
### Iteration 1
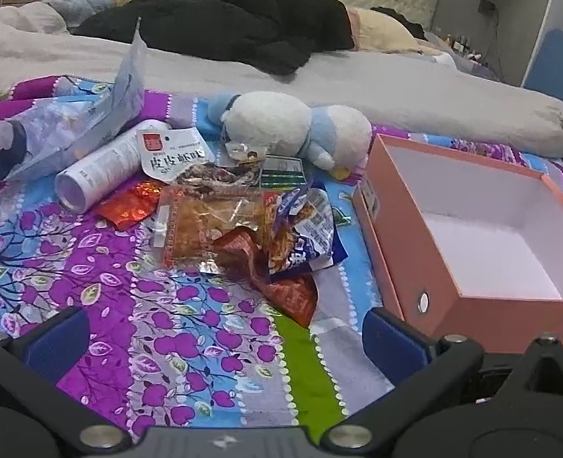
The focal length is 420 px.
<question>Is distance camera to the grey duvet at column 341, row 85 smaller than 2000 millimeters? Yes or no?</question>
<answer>Yes.</answer>
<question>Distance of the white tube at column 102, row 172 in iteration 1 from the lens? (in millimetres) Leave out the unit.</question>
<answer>490</answer>
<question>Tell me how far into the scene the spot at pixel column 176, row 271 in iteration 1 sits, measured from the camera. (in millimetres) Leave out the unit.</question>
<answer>450</answer>

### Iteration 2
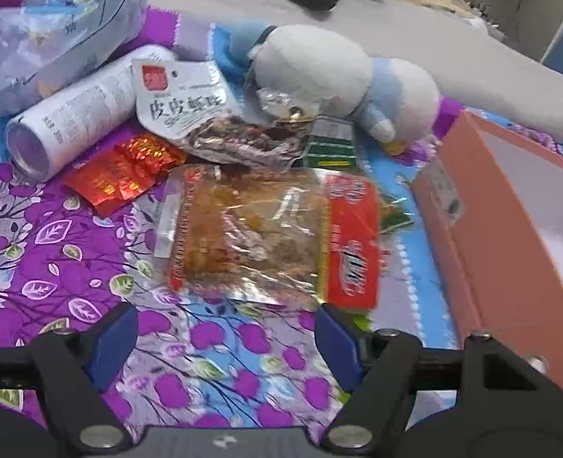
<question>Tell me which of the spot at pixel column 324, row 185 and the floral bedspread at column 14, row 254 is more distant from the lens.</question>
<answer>spot at pixel column 324, row 185</answer>
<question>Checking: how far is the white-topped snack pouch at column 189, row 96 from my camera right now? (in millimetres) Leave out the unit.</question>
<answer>413</answer>
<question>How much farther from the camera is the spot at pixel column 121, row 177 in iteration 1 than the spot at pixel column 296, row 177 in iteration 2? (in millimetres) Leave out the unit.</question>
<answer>198</answer>
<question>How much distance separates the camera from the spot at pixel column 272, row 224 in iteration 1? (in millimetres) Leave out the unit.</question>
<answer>448</answer>
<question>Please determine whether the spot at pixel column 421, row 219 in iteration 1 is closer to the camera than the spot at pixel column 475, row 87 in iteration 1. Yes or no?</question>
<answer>Yes.</answer>
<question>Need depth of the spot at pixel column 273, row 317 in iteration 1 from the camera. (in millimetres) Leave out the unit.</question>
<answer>425</answer>
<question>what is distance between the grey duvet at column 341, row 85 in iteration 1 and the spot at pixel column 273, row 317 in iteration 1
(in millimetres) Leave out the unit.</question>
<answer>635</answer>
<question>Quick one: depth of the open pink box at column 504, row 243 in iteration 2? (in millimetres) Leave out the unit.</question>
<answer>318</answer>
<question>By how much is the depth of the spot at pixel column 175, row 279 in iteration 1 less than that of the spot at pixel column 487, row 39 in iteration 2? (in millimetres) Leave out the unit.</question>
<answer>492</answer>
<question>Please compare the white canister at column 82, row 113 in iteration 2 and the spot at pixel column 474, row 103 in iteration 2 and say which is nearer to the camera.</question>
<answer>white canister at column 82, row 113 in iteration 2</answer>
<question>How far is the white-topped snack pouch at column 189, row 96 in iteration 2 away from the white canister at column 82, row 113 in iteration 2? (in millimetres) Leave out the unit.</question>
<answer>133</answer>
